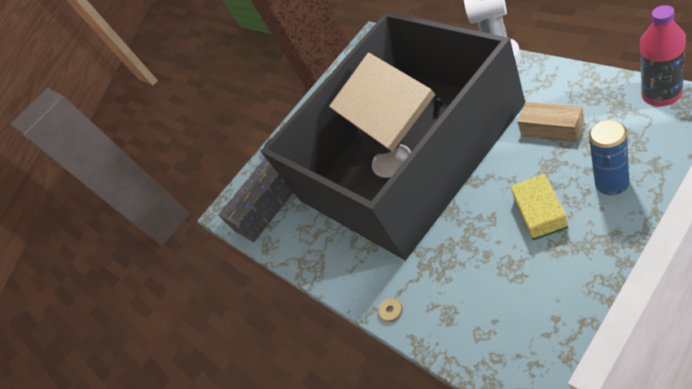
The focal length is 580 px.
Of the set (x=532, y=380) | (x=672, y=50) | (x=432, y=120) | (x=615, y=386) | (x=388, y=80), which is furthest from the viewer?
(x=432, y=120)

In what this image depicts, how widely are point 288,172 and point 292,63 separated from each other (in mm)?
1557

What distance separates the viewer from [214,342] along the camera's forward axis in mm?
2082

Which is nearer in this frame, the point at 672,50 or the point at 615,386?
the point at 615,386

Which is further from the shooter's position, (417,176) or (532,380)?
(417,176)

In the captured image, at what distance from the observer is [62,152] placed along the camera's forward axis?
2.055m

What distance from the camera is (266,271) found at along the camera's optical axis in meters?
2.177

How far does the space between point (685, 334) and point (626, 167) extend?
341mm

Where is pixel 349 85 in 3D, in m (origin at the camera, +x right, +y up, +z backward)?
(0.007, 0.213, -1.122)

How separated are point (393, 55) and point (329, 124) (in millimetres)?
217

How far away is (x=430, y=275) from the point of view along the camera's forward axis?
3.277 feet

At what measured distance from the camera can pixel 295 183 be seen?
1.127 metres

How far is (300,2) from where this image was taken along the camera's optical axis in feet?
7.701

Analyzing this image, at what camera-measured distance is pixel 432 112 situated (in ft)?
3.998

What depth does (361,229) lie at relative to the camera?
1068 mm

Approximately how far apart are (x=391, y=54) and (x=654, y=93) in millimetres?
518

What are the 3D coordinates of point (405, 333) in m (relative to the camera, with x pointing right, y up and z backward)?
(0.098, -0.230, -0.955)

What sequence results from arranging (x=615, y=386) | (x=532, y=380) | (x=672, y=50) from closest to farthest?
(x=615, y=386) → (x=532, y=380) → (x=672, y=50)

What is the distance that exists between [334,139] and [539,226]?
0.473m

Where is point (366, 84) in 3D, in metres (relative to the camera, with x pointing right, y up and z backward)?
(0.040, 0.210, -1.102)

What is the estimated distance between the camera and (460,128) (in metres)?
1.005

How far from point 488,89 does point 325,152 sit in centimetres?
36.5

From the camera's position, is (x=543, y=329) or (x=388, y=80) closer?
(x=543, y=329)
